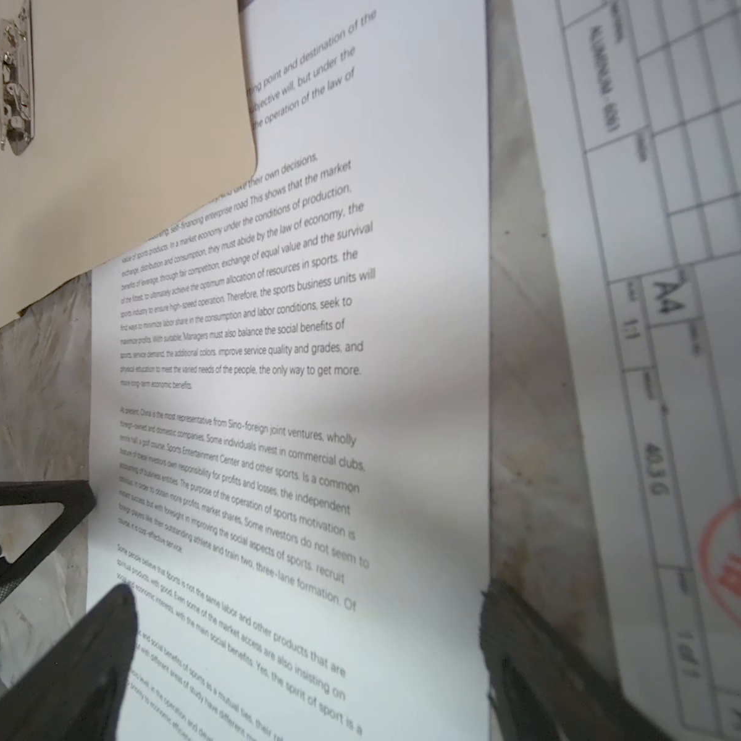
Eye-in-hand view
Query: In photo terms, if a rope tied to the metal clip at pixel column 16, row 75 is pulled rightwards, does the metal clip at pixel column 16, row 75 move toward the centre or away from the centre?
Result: toward the centre
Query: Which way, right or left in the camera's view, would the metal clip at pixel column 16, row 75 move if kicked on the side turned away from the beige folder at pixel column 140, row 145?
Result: right
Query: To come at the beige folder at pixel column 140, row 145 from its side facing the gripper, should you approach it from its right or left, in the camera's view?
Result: right
